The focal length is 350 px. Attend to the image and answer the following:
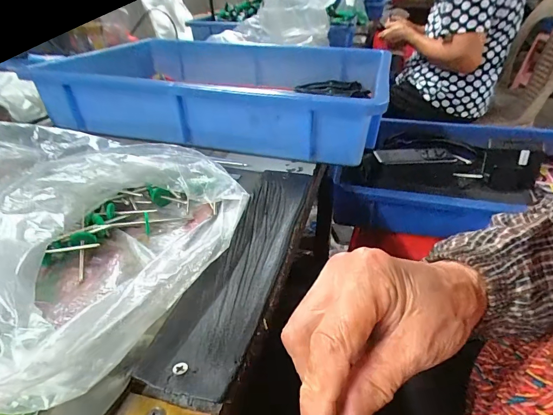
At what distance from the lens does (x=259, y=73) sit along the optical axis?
0.666 metres

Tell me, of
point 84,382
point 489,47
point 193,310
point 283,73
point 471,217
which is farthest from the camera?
point 489,47

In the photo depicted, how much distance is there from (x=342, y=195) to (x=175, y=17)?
1235 millimetres

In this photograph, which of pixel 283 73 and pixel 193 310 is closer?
pixel 193 310

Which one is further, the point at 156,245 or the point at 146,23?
the point at 146,23

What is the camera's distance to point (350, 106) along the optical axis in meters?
0.326

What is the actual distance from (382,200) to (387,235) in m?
0.075

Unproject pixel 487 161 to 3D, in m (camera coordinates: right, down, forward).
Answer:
(0.348, -0.076, 0.569)

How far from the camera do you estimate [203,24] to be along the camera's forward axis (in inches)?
43.25

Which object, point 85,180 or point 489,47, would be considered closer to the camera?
point 85,180

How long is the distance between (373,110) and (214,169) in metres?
0.156

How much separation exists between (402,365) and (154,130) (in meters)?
0.384

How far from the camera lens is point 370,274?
0.161m

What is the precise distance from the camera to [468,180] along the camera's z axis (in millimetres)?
603

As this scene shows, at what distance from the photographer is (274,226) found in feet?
0.886

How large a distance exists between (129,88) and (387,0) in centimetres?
155.8

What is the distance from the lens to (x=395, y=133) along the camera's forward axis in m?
0.663

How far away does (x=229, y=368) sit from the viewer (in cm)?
17.2

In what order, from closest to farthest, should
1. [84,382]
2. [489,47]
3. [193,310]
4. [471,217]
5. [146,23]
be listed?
[84,382] → [193,310] → [471,217] → [489,47] → [146,23]

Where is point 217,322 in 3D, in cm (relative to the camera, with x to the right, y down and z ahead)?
(-3.4, 6.5, 19.6)

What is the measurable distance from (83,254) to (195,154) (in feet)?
0.396

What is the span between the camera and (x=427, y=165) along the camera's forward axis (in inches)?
22.56

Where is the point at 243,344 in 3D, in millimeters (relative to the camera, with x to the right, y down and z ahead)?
(-18, 73, 183)
